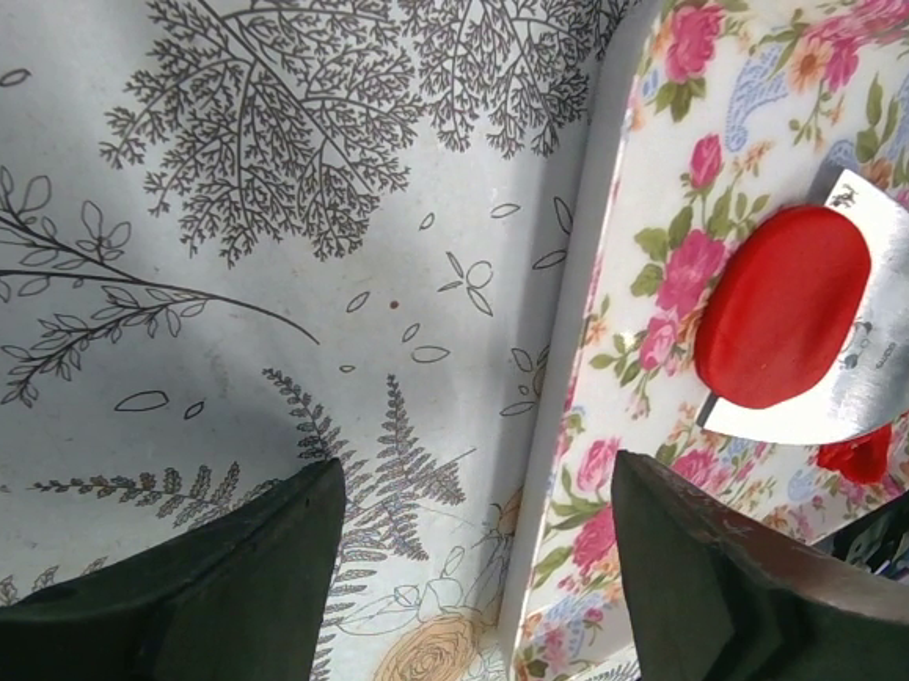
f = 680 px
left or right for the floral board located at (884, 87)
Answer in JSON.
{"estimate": "right"}
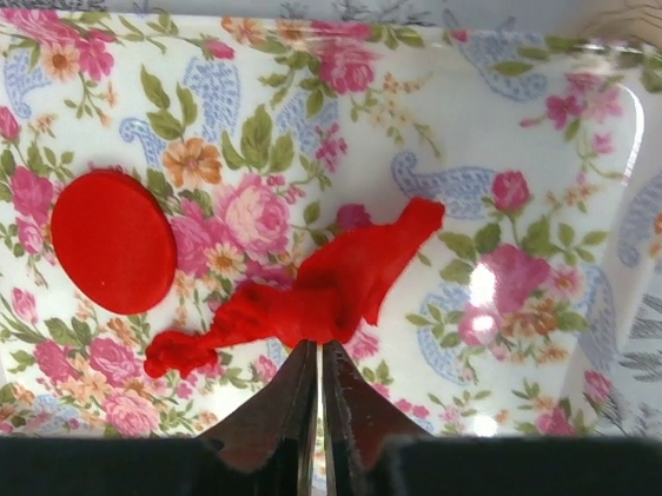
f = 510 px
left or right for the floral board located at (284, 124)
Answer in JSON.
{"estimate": "left"}
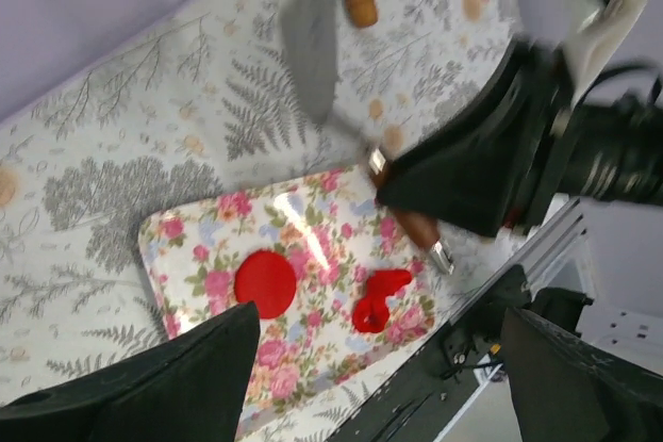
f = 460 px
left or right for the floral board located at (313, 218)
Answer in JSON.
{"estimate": "left"}
